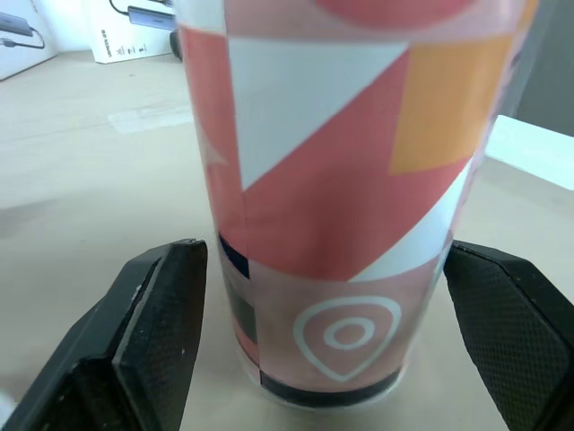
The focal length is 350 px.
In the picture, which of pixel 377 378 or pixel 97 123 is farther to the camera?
pixel 97 123

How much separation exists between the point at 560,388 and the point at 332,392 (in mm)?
49

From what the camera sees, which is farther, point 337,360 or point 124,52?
point 124,52

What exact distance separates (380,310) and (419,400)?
0.04 meters

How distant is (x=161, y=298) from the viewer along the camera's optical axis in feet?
0.21

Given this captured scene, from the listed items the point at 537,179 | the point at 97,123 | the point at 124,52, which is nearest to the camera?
the point at 537,179

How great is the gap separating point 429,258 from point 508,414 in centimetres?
3.6

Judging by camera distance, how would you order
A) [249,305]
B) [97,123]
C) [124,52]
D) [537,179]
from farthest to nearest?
[124,52]
[97,123]
[537,179]
[249,305]

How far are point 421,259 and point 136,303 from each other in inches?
2.16

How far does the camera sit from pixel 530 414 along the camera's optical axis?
0.211ft

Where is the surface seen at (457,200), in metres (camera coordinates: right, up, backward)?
(0.033, 0.003, -0.067)

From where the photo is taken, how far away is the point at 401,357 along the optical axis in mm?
95

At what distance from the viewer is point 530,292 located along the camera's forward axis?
66 mm

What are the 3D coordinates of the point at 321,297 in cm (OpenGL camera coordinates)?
(0.6, -1.6, -6.9)

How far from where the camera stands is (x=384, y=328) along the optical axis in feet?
0.26

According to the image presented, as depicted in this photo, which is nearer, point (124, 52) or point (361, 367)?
point (361, 367)

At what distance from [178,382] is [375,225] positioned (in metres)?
0.05

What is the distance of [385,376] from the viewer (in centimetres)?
9.4

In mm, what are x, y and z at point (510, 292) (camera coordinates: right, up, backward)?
(44, -15, -69)

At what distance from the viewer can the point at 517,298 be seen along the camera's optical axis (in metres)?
0.07

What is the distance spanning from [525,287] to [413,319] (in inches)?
1.02

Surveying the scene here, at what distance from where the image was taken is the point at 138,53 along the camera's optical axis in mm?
537

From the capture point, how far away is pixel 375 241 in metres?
0.06
